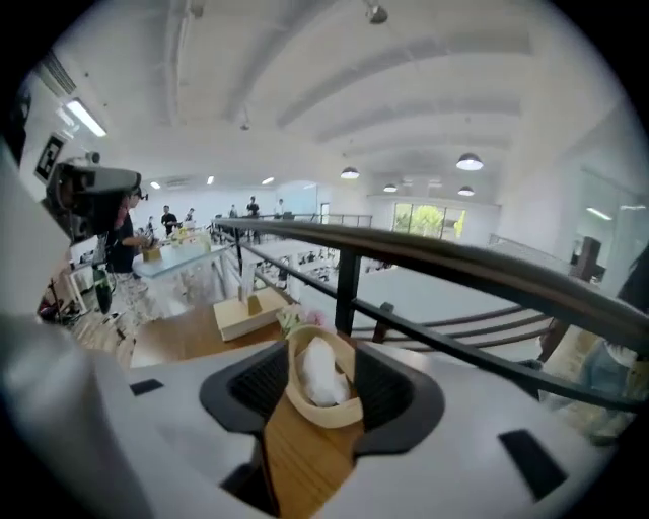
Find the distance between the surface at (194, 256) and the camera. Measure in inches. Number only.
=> 46.0
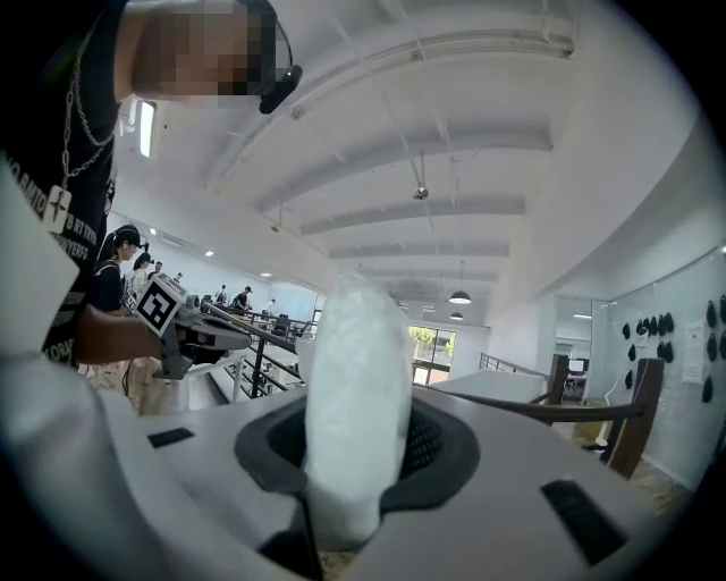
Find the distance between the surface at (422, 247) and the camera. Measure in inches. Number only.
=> 177.6
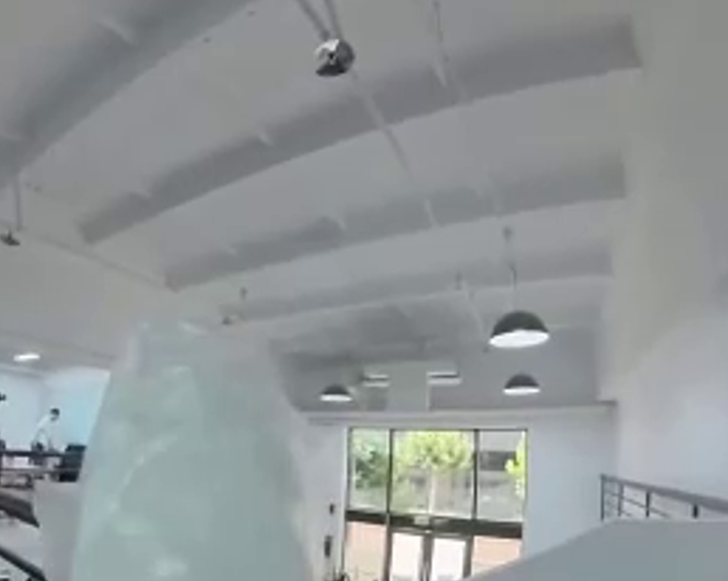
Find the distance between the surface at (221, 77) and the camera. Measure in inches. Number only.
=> 110.7
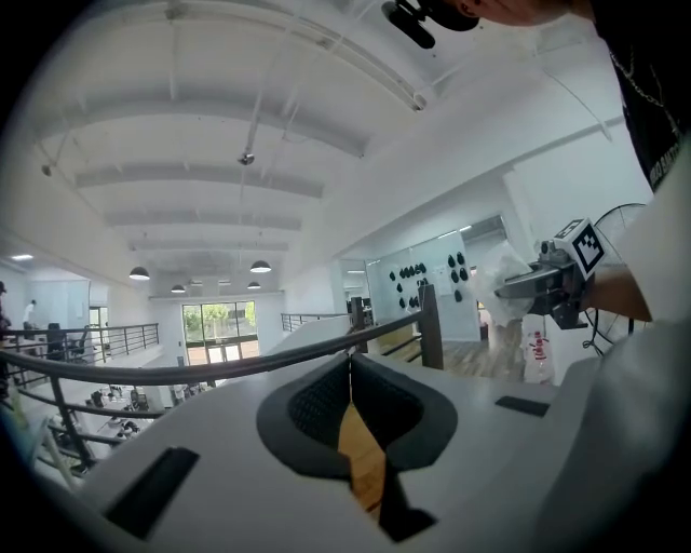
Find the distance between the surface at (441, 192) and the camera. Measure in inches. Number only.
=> 59.2
